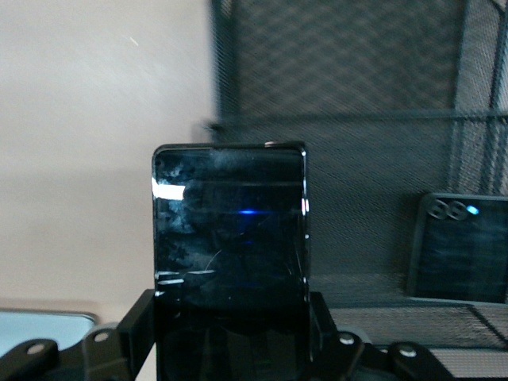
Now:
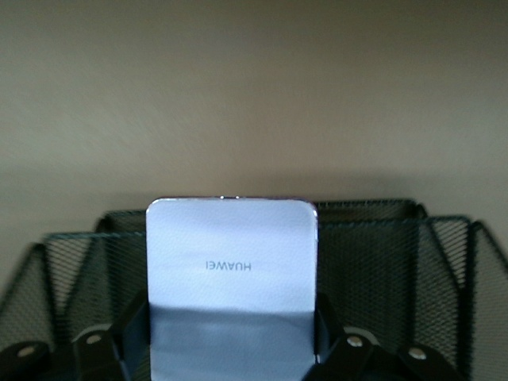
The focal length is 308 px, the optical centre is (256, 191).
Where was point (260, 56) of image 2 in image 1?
out of view
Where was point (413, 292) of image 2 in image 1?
[458, 61]
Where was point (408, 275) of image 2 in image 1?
[455, 47]
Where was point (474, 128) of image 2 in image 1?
out of view
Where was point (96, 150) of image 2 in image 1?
out of view
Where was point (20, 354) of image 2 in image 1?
on the gripper
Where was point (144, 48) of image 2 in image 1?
out of view
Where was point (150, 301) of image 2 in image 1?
on the gripper
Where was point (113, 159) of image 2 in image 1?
out of view
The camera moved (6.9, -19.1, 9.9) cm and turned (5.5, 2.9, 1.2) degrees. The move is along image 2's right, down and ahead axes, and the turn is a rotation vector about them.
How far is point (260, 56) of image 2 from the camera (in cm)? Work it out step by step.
In image 1: out of view, so can't triangulate
Depth ≈ 22.5 cm
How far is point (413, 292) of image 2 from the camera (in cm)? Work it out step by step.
In image 1: (458, 61)
Lens distortion: small
With the camera's turn undone = (458, 61) rotated by (-5.5, -2.9, -1.2) degrees = (428, 94)
Shift in y = 94 − 292 = -198 px
Pixels from centre = 94 − 191 = -97 px
Depth = (focal length × move down − pixels from centre × move ahead) ÷ shift = (308 × (-19.1) − (-97) × 9.9) ÷ (-198) = (-5882.8 − (-960.3)) ÷ (-198) = -4922.5 ÷ (-198) = 24.9 cm
